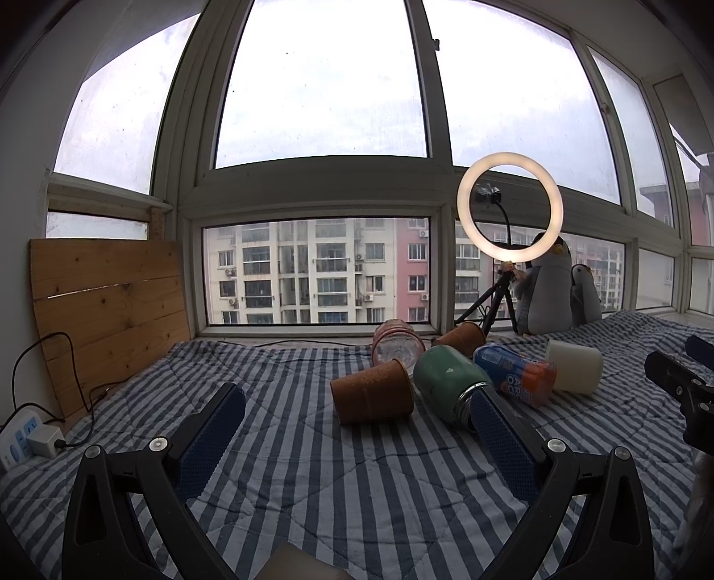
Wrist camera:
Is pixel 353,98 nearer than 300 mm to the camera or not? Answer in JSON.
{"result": false}
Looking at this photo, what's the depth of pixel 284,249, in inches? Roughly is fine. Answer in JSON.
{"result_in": 28}
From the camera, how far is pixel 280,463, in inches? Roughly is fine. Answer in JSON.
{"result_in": 9}
